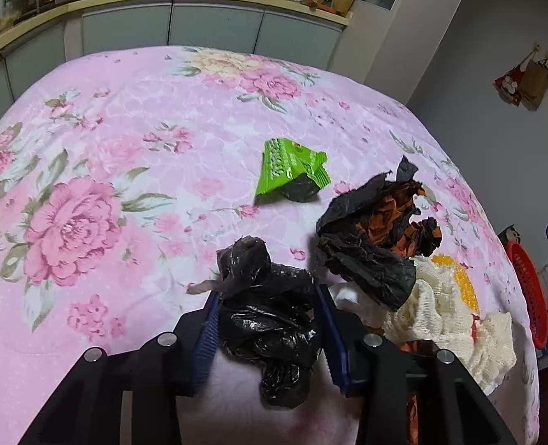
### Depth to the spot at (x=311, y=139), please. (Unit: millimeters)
Roughly 235 mm from the viewpoint.

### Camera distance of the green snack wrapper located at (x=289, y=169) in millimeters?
162 mm, roughly.

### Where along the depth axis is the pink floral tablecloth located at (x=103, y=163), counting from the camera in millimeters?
Close to 154 mm.

